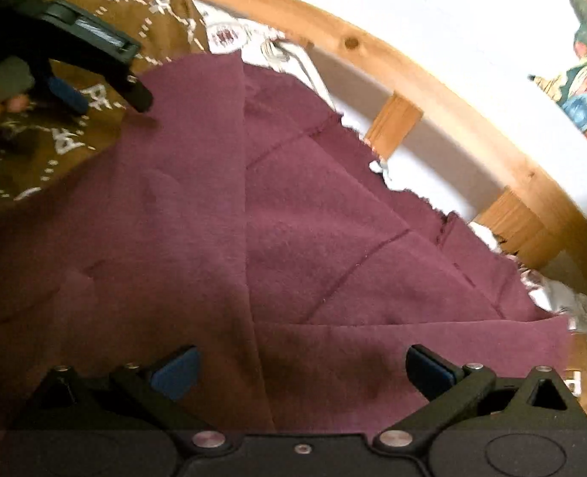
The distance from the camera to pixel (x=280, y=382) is 17.7cm.
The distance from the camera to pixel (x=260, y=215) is 22.4cm.
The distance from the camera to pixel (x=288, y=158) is 25.6cm.
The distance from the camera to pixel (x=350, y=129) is 38.5cm.
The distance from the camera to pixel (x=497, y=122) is 31.5cm.
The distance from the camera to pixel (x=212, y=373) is 16.2cm.
